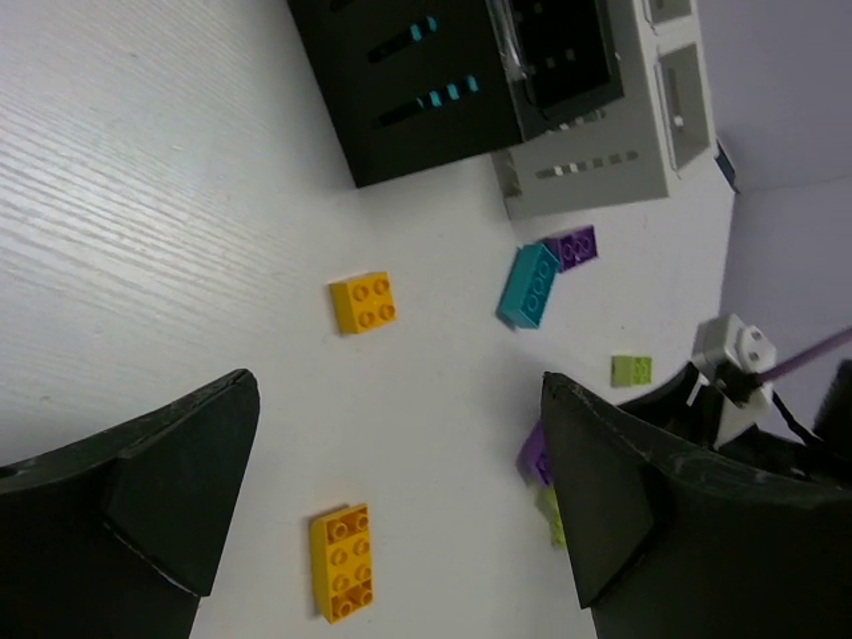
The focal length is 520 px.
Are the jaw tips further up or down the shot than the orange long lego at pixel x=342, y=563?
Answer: Up.
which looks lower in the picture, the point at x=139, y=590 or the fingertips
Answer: The point at x=139, y=590.
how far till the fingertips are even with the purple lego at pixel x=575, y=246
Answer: ~272 mm.
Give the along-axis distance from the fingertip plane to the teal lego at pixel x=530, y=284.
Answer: ~213 mm.
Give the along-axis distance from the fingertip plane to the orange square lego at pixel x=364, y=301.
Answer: ~128 mm.
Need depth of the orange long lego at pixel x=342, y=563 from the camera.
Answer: ~304 mm.
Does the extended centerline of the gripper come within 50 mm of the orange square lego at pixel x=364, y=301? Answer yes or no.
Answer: No.
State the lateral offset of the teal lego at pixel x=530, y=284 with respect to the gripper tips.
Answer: 96 mm right.
